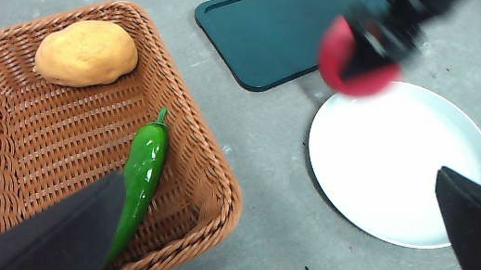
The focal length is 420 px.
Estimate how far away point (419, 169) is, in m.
0.43
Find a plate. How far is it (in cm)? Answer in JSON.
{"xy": [404, 173], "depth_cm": 42.4}
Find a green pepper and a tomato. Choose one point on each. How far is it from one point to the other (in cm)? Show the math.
Green pepper: at (142, 173), depth ~ 36.1 cm
Tomato: at (334, 56), depth ~ 40.9 cm
Offset across the image ~ 19.9 cm
Depth offset = 40.9 - 36.1 = 4.8 cm
Straight-line distance = sqrt(offset across the image**2 + depth offset**2) = sqrt(19.9**2 + 4.8**2) = 20.5 cm
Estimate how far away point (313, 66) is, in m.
0.51
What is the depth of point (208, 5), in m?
0.56
